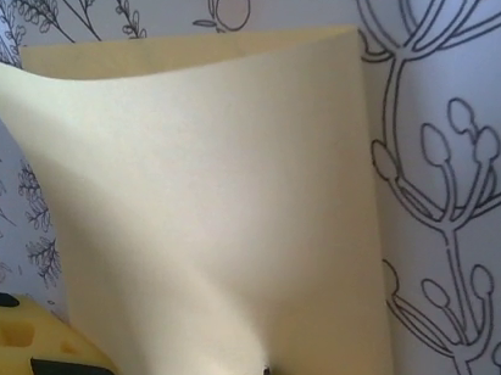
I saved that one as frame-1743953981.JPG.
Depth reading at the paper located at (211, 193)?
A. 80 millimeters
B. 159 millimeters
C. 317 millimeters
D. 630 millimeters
A. 80 millimeters

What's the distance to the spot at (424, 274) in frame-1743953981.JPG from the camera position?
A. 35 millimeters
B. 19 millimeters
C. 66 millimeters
C. 66 millimeters

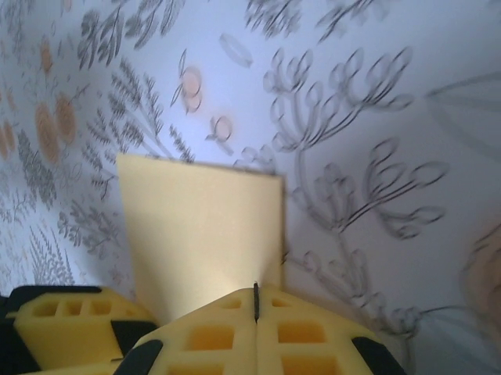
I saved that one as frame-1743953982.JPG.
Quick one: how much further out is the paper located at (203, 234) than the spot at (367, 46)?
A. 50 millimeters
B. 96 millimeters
A. 50 millimeters

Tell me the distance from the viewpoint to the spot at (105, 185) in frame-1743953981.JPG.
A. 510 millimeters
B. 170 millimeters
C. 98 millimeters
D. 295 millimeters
C. 98 millimeters

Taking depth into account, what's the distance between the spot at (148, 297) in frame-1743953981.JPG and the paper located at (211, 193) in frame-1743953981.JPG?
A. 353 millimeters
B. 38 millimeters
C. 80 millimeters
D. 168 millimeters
B. 38 millimeters

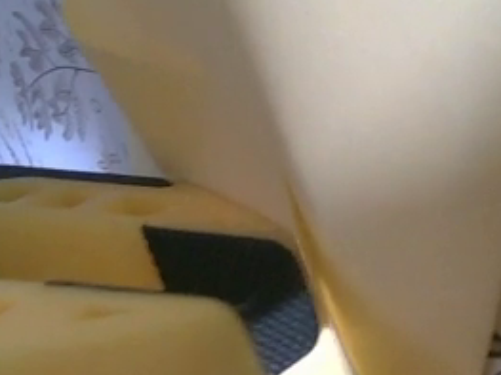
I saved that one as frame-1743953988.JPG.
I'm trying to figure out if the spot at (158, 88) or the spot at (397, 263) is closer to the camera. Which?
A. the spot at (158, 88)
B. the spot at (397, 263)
B. the spot at (397, 263)

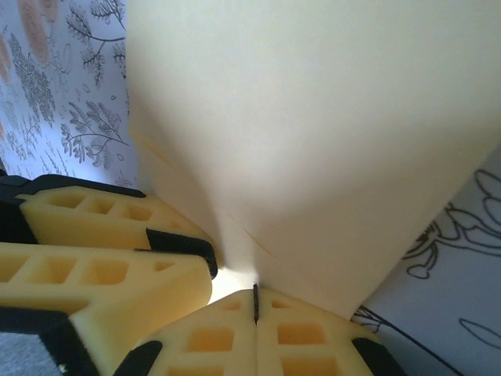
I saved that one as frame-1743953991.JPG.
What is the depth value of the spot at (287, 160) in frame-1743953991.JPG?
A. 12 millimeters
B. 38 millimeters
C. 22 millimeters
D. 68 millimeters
D. 68 millimeters

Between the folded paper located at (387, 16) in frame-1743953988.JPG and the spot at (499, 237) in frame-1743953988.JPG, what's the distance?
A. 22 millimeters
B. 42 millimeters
A. 22 millimeters

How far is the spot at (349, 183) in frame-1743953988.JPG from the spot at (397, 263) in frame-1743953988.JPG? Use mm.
10 millimeters.

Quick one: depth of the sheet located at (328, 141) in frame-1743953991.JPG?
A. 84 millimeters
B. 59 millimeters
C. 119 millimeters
B. 59 millimeters

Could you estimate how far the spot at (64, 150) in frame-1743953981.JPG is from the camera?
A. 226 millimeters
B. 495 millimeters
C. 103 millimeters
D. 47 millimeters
C. 103 millimeters

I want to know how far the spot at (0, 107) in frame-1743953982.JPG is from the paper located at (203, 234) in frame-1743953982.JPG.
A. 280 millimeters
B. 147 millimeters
A. 280 millimeters

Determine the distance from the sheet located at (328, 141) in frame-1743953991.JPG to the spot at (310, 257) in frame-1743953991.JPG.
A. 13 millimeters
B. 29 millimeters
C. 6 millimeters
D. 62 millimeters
B. 29 millimeters

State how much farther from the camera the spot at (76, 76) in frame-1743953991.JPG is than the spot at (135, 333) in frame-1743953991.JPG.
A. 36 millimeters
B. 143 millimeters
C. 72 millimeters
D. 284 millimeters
C. 72 millimeters

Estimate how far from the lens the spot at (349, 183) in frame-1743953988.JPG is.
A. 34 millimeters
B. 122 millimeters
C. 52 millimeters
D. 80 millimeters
D. 80 millimeters

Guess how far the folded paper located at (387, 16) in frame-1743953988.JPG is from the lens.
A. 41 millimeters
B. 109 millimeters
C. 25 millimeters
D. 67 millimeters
D. 67 millimeters

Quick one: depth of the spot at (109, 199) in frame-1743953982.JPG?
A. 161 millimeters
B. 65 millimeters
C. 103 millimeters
A. 161 millimeters

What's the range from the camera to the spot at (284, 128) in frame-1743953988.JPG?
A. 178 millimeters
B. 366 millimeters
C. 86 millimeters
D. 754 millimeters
C. 86 millimeters

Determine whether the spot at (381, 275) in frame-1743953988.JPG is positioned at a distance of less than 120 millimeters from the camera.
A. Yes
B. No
A. Yes

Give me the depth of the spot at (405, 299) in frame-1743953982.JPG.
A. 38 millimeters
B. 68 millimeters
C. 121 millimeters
B. 68 millimeters

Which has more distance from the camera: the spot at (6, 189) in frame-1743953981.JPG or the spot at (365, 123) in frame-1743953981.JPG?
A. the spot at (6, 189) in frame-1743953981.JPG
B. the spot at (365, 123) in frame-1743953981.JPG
A. the spot at (6, 189) in frame-1743953981.JPG

